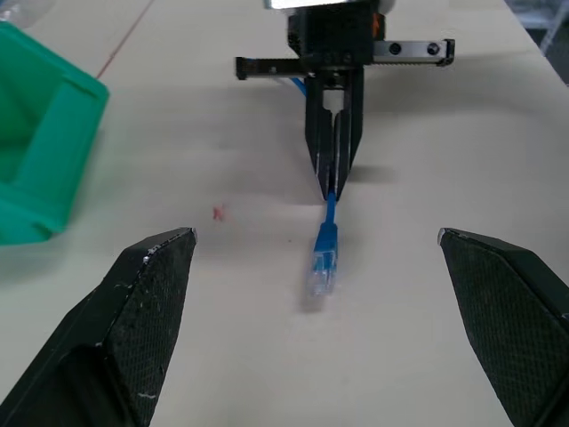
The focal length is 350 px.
[request] Ranking point <332, 414> and point <159, 374> by distance from the camera, which comes out farther? Reply in plain English.
[reply] Point <332, 414> lies farther out.
[request] what is distance of point <315, 352> to the camera
Reply in plain English.
[reply] About 16.0 cm.
[request] Point <257, 208> farther than point <330, 286> by? Reply in plain English.
[reply] Around 3.3 cm deeper.
[request] Determine whether point <532, 272> or point <5, 89> is closer to the camera. Reply in plain English.
[reply] Point <532, 272> is in front.
